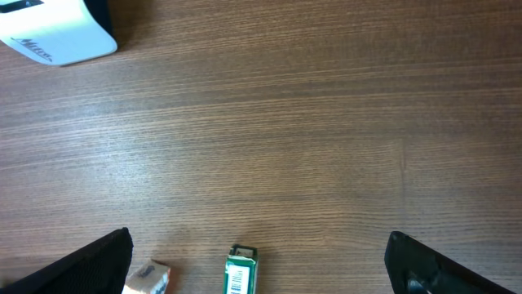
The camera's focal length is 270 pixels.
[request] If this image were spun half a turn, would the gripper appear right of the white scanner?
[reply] no
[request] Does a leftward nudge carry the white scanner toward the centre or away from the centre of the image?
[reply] away from the centre
